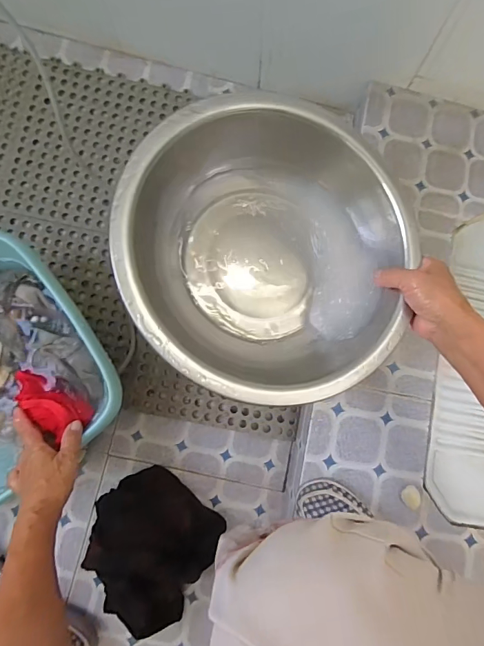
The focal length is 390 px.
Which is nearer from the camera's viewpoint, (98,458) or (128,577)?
(128,577)

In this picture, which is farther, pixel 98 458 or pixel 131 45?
pixel 131 45

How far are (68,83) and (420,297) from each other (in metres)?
0.725

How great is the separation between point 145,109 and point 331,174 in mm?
437

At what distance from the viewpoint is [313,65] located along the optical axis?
0.672 metres

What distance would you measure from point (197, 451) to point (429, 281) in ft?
1.515

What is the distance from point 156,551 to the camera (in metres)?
0.549

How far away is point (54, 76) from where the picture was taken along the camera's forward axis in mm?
736

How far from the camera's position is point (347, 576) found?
0.188 metres

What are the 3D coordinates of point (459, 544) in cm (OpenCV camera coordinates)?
(31.7, 32.2, 53.8)

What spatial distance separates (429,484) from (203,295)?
1.414 ft

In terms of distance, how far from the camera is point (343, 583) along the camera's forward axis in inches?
7.35

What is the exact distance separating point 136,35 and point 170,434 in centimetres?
71.8

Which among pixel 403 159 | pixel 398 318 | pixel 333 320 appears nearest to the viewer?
pixel 398 318

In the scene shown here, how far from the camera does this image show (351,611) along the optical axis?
182 millimetres

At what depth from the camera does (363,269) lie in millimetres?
471

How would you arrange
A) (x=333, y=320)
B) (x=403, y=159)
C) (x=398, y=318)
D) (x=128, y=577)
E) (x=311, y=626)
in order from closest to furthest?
1. (x=311, y=626)
2. (x=398, y=318)
3. (x=333, y=320)
4. (x=128, y=577)
5. (x=403, y=159)

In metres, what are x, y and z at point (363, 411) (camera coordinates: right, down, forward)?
(0.181, 0.131, 0.563)

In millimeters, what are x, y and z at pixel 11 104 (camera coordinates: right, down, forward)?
(-404, -388, 732)

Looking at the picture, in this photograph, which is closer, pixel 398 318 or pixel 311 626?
pixel 311 626

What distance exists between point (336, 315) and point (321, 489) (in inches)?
9.61

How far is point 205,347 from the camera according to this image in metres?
0.434

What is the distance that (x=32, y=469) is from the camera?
497 mm
